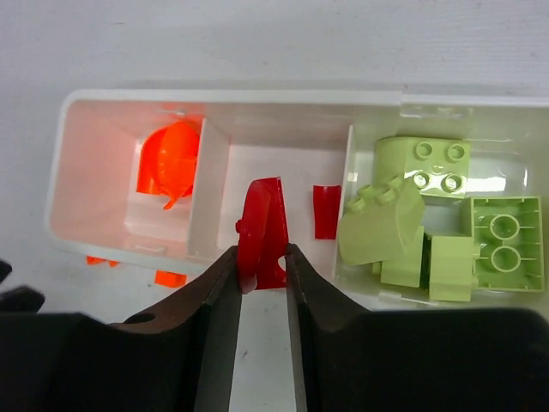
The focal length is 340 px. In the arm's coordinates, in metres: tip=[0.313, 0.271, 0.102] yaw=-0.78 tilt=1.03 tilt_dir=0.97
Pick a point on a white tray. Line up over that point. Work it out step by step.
White tray: pixel (232, 97)
Going straight down, the gripper lands at: (264, 252)
Offset right in the image ~ -0.020 m
Offset up in the image ~ 0.080 m
Image right, in the arm's axes = (cos(yaw), sin(yaw)) = (cos(-0.78), sin(-0.78)) = (0.711, -0.703)
Image up, in the arm's axes = (-sin(yaw), cos(yaw)) = (0.703, 0.711)
Move = offset right * image right + offset up * image up = -0.020 * (0.711, -0.703) + 0.080 * (0.703, 0.711) = (0.042, 0.071) m
Target = tip + move = (0.313, 0.271) + (0.042, 0.071) = (0.355, 0.342) m
Distance to move = sqrt(0.042**2 + 0.071**2) = 0.082 m
Already lined up (within 0.02 m)? 0.082 >= 0.02, so no
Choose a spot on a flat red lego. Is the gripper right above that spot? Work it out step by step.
Flat red lego: pixel (326, 209)
Going straight down, the gripper lands at: (264, 252)
Offset right in the image ~ 0.019 m
Offset up in the image ~ 0.025 m
Image right, in the arm's axes = (cos(yaw), sin(yaw)) = (cos(-0.78), sin(-0.78)) = (0.711, -0.703)
Image up, in the arm's axes = (-sin(yaw), cos(yaw)) = (0.703, 0.711)
Move = offset right * image right + offset up * image up = 0.019 * (0.711, -0.703) + 0.025 * (0.703, 0.711) = (0.031, 0.004) m
Target = tip + move = (0.313, 0.271) + (0.031, 0.004) = (0.344, 0.275) m
Distance to move = sqrt(0.031**2 + 0.004**2) = 0.031 m
Lined up (within 0.02 m)? 0.031 >= 0.02, so no
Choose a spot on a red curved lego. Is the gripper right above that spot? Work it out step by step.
Red curved lego: pixel (264, 225)
Going straight down, the gripper lands at: (264, 252)
Offset right in the image ~ 0.006 m
Offset up in the image ~ 0.011 m
Image right, in the arm's axes = (cos(yaw), sin(yaw)) = (cos(-0.78), sin(-0.78)) = (0.711, -0.703)
Image up, in the arm's axes = (-sin(yaw), cos(yaw)) = (0.703, 0.711)
Move = offset right * image right + offset up * image up = 0.006 * (0.711, -0.703) + 0.011 * (0.703, 0.711) = (0.012, 0.004) m
Target = tip + move = (0.313, 0.271) + (0.012, 0.004) = (0.325, 0.275) m
Distance to move = sqrt(0.012**2 + 0.004**2) = 0.013 m
Lined up (within 0.02 m)? 0.013 < 0.02, so yes
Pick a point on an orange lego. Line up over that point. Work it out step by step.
Orange lego: pixel (167, 167)
Going straight down, the gripper lands at: (264, 252)
Offset right in the image ~ -0.068 m
Offset up in the image ~ 0.050 m
Image right, in the arm's axes = (cos(yaw), sin(yaw)) = (cos(-0.78), sin(-0.78)) = (0.711, -0.703)
Image up, in the arm's axes = (-sin(yaw), cos(yaw)) = (0.703, 0.711)
Move = offset right * image right + offset up * image up = -0.068 * (0.711, -0.703) + 0.050 * (0.703, 0.711) = (-0.013, 0.083) m
Target = tip + move = (0.313, 0.271) + (-0.013, 0.083) = (0.300, 0.354) m
Distance to move = sqrt((-0.013)**2 + 0.083**2) = 0.084 m
Already lined up (within 0.02 m)? 0.084 >= 0.02, so no
